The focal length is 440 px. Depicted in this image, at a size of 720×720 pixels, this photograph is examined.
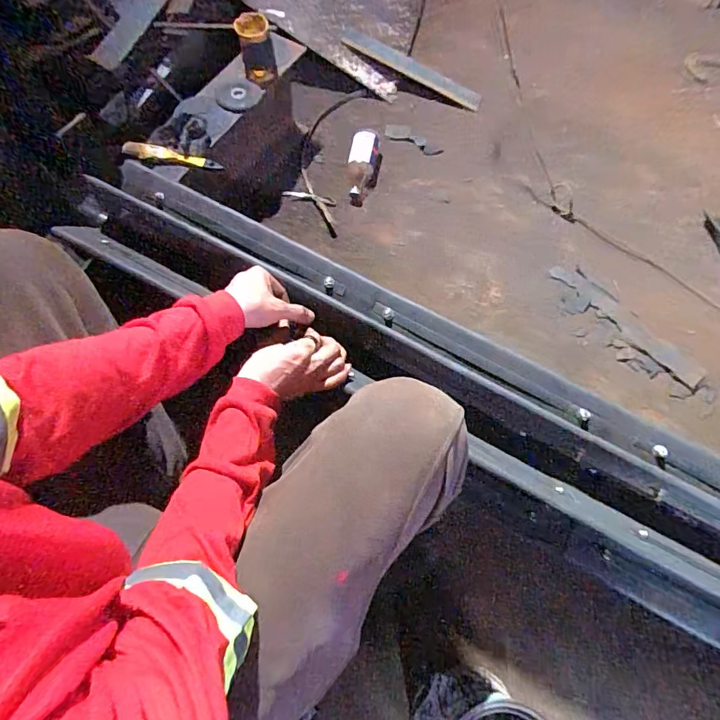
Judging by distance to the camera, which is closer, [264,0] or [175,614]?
[175,614]

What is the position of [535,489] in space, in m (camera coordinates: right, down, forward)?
(0.204, 0.151, 0.512)

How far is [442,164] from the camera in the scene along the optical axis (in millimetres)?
1042

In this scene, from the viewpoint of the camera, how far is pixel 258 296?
501mm

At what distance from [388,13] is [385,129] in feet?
1.028

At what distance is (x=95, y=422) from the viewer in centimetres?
39.7

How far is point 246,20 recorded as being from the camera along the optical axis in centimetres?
75.8

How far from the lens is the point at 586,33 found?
4.087 ft

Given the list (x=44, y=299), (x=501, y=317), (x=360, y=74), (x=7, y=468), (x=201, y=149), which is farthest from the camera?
(x=360, y=74)

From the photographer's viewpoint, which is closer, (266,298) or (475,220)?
(266,298)

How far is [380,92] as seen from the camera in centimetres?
107.6

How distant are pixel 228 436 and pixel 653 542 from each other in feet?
1.619

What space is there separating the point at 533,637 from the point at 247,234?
765mm

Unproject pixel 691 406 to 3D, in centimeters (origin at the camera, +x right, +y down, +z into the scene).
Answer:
(65.2, 9.2, 86.7)

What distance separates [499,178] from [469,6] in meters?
0.526

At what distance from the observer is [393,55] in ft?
3.492

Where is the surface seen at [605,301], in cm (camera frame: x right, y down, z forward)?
(52.0, -12.4, 93.1)

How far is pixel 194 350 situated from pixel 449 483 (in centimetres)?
28.6

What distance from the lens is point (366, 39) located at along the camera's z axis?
1.081 meters

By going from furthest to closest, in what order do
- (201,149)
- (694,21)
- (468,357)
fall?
(694,21), (201,149), (468,357)

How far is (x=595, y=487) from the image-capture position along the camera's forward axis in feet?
1.806

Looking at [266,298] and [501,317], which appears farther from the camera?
[501,317]

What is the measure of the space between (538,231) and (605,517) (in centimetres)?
67.6
